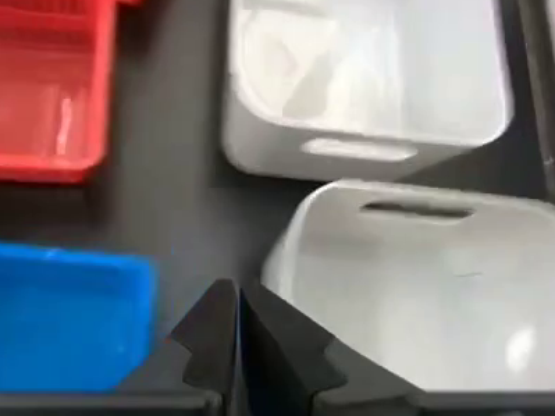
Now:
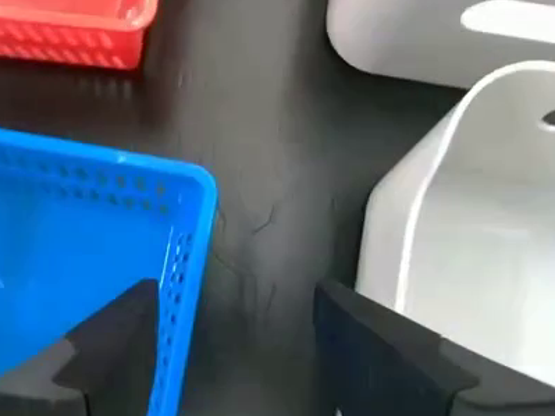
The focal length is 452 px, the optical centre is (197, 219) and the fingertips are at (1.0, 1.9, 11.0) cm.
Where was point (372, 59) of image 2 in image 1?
[257, 166]
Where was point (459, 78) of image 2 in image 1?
[315, 176]
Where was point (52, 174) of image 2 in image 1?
[21, 272]
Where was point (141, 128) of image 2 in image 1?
[89, 225]
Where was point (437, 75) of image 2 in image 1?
[301, 175]
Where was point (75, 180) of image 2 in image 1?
[42, 271]
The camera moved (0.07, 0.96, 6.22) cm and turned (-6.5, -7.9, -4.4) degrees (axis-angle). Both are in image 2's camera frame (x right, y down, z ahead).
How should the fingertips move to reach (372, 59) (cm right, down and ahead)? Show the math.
Match in image 1: (257, 166)
Lens distortion: small
With the camera's turn undone = (257, 166) rotated by (6.5, 7.9, 4.4) degrees = (330, 118)
Shift in y = 118 − 59 = 59 px
Pixels from centre = 118 − 219 = -101 px
Depth = (focal length × move down − pixels from centre × move ahead) / shift = (452 × 0.96 − (-101) × 6.22) / 59 = (433.92 − (-628.22)) / 59 = 1062.14 / 59 = 18.0 cm
Right of the camera = (x − centre x) × depth / focal length = (372 − 197) × 18.0 / 452 = 7.0 cm
Down from the camera = (y − centre y) × depth / focal length = (59 − 219) × 18.0 / 452 = -6.4 cm
From the fingertips = (right, down, depth) − fingertips = (7.0, -6.4, 18.0) − (1.0, 1.9, 11.0) = (6.0, -8.3, 7.0) cm
Between the fingers? no
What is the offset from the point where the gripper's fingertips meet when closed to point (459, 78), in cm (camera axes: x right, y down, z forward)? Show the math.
Match in image 1: (315, 176)
Lens distortion: small
With the camera's turn undone = (315, 176) rotated by (6.5, 7.9, 4.4) degrees = (392, 132)
Shift in x = 392 − 459 = -67 px
Pixels from centre = 392 − 197 = 195 px
Depth = (focal length × move right − pixels from centre × move ahead) / shift = (452 × 0.07 − 195 × 6.22) / (-67) = (31.64 − 1212.9) / (-67) = -1181.26 / (-67) = 17.6 cm
Right of the camera = (x − centre x) × depth / focal length = (459 − 197) × 17.6 / 452 = 10.2 cm
Down from the camera = (y − centre y) × depth / focal length = (78 − 219) × 17.6 / 452 = -5.5 cm
From the fingertips = (right, down, depth) − fingertips = (10.2, -5.5, 17.6) − (1.0, 1.9, 11.0) = (9.2, -7.4, 6.6) cm
Between the fingers? no
